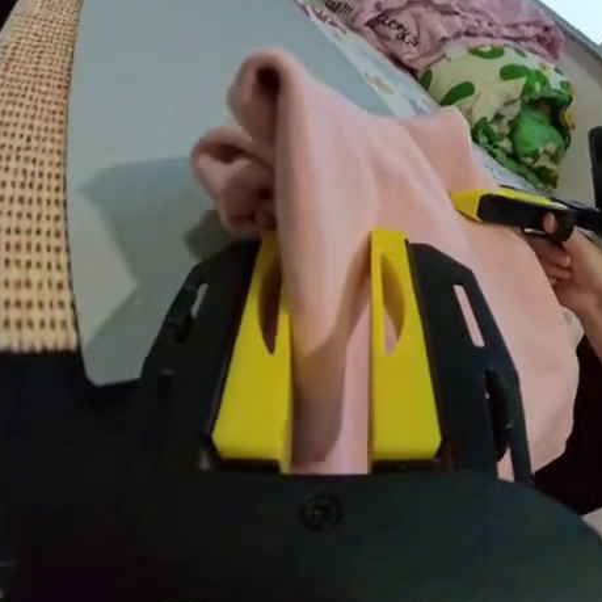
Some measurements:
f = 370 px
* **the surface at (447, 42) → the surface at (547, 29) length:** 67 cm
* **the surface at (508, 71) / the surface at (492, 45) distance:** 19 cm
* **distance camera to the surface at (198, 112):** 33 cm
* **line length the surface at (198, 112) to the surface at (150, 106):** 5 cm
